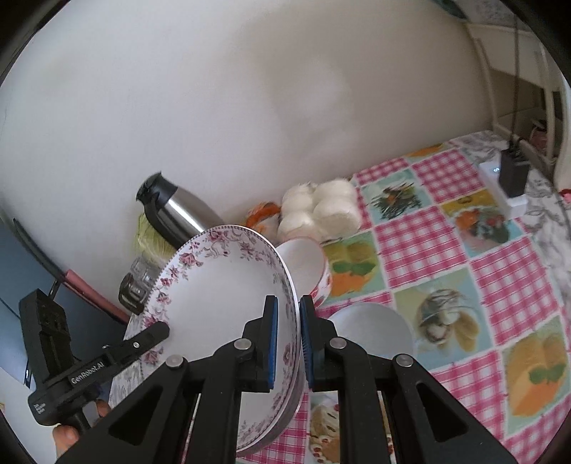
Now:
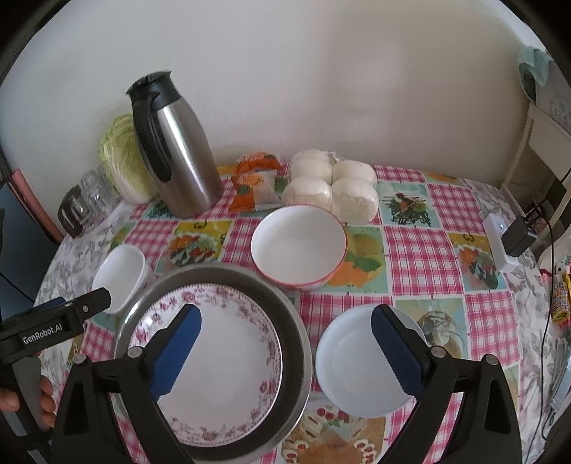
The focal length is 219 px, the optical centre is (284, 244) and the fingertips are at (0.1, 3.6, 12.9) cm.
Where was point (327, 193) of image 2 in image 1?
[308, 221]
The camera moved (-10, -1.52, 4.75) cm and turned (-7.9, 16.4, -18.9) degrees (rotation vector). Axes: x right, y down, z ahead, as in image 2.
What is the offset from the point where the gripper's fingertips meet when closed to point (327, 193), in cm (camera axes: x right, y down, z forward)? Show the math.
Match in image 1: (308, 221)
Lens distortion: small
Without the rotation = (308, 221) rotated by (7.9, -16.4, 18.9) degrees = (257, 189)
Parallax in x = 257 - 327 = -70 px
Pixels from centre = 257 - 284 = -27 px
Depth = (focal length * move right - pixels from centre * move ahead) / parallax = (219 * (-10) - (-27) * 4.75) / (-70) = (-2190 - (-128.25)) / (-70) = -2061.75 / (-70) = 29.5 cm
Right of the camera: about 5.8 cm
Down from the camera: about -7.2 cm
From the fingertips = (right, down, depth) - fingertips = (5.8, -7.2, 29.5) - (0.1, 3.6, 12.9) = (5.7, -10.8, 16.6) cm
Is that point where the fingertips would close? no
